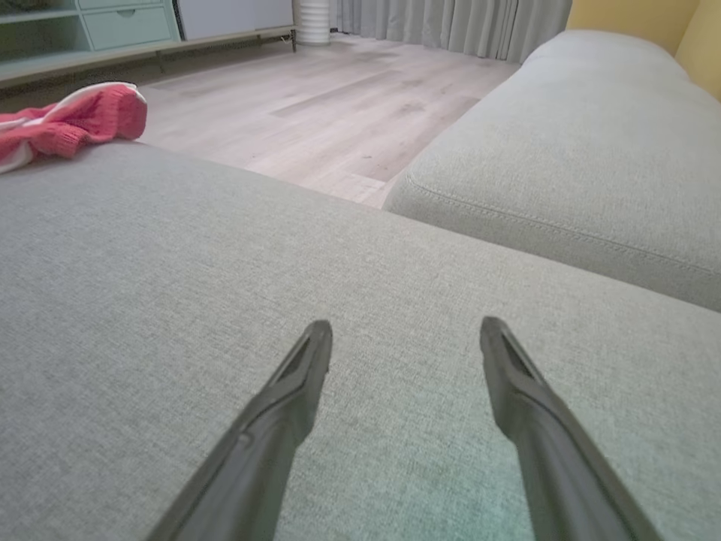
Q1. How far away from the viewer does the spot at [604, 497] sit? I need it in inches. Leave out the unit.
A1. 2.0

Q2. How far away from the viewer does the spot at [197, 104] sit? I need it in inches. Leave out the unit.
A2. 69.9

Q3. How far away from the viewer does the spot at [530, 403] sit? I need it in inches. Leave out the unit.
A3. 2.8

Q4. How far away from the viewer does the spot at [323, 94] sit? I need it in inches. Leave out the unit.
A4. 78.2

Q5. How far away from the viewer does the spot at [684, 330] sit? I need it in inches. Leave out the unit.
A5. 7.9

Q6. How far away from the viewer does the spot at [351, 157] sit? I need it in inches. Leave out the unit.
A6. 53.7

